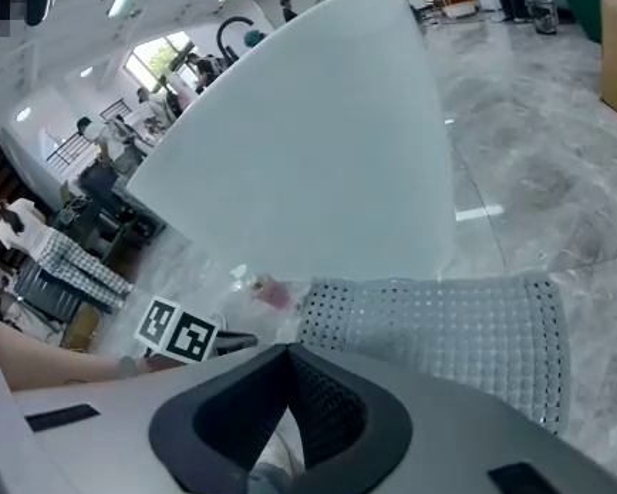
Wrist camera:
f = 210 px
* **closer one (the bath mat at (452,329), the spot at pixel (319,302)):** The bath mat at (452,329).
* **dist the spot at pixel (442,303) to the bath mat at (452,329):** 6 centimeters.
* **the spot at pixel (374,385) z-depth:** 7 centimeters.
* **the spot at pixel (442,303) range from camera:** 46 centimeters.
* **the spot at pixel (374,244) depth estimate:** 45 centimeters.
